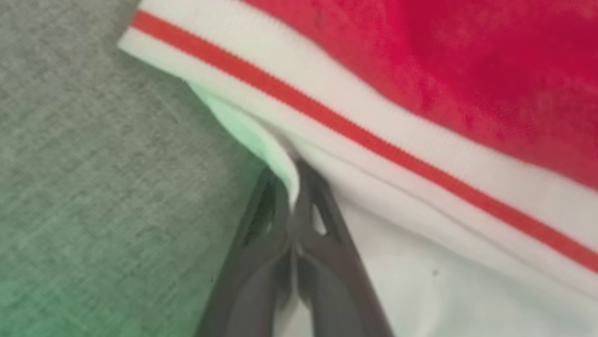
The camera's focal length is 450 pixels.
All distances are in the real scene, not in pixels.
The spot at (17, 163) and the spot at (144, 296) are 1.3 inches apart.
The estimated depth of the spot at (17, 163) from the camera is 3.1 inches.
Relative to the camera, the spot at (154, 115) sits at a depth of 3.4 inches.
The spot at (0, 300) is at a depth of 3.2 inches.
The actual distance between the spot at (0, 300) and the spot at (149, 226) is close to 1.1 inches.
